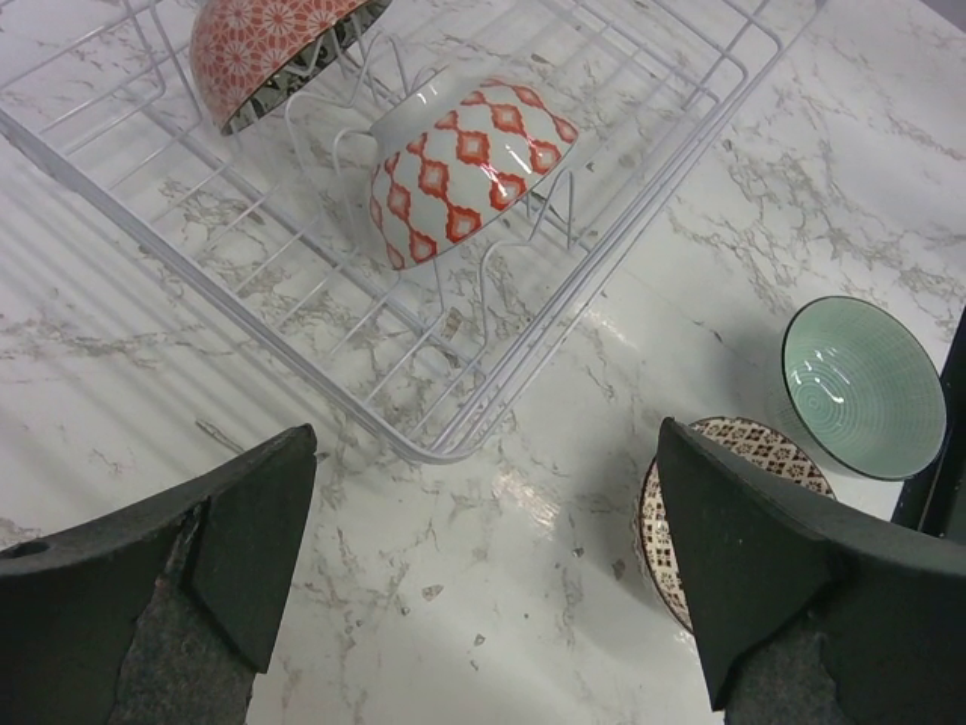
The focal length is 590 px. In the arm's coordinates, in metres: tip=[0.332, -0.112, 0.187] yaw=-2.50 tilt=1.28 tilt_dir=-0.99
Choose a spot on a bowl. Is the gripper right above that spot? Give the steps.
Bowl: pixel (856, 391)
Where the gripper would land: (427, 527)
Error right in the image ≈ 0.270 m
Error up in the image ≈ 0.086 m
Image right, in the arm's axes = (cos(yaw), sin(yaw)) = (cos(-2.50), sin(-2.50)) = (-0.801, -0.598)
Image up, in the arm's axes = (-sin(yaw), cos(yaw)) = (0.598, -0.801)
Move = error right · image right + error up · image up = 0.270 · (-0.801, -0.598) + 0.086 · (0.598, -0.801) = (-0.165, -0.230) m
Target = tip + move = (0.332, -0.112) + (-0.165, -0.230) = (0.167, -0.342) m
Length of the move = √((-0.165)² + (-0.230)²) = 0.283 m
Lined up (within 0.02 m)? 0.283 ≥ 0.02, so no
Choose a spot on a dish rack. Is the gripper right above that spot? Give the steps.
Dish rack: pixel (427, 351)
Where the gripper would land: (427, 527)
Error right in the image ≈ -0.003 m
Error up in the image ≈ 0.100 m
Image right, in the arm's axes = (cos(yaw), sin(yaw)) = (cos(-2.50), sin(-2.50)) = (-0.801, -0.598)
Image up, in the arm's axes = (-sin(yaw), cos(yaw)) = (0.598, -0.801)
Move = error right · image right + error up · image up = -0.003 · (-0.801, -0.598) + 0.100 · (0.598, -0.801) = (0.062, -0.078) m
Target = tip + move = (0.332, -0.112) + (0.062, -0.078) = (0.394, -0.190) m
Length of the move = √(0.062² + (-0.078)²) = 0.100 m
Lined up (within 0.02 m)? 0.100 ≥ 0.02, so no
